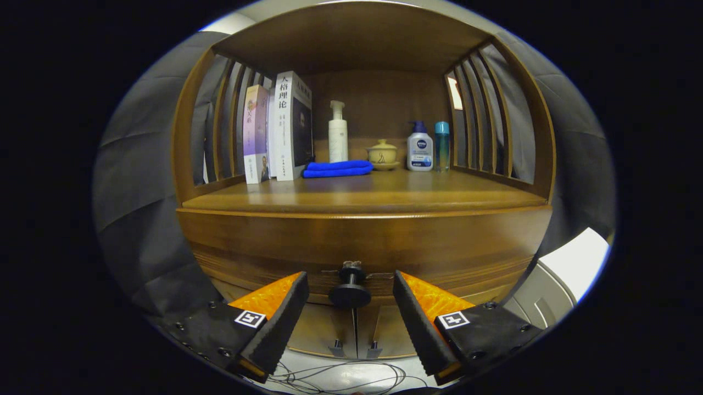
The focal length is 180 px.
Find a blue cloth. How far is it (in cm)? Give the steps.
Location: (352, 168)
Endpoints: (304, 171), (372, 167)
Size in pixels = √((372 - 304)² + (171 - 167)²) = 68 px
Real size ≈ 13.1 cm
Distance from the camera = focal length · real size / size in pixels = 180 · 13.1 / 68 = 34.7 cm
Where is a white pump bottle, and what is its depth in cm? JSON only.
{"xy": [338, 124], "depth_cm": 35.7}
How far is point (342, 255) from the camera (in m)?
0.163
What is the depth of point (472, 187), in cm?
22.4
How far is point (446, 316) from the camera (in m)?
0.064
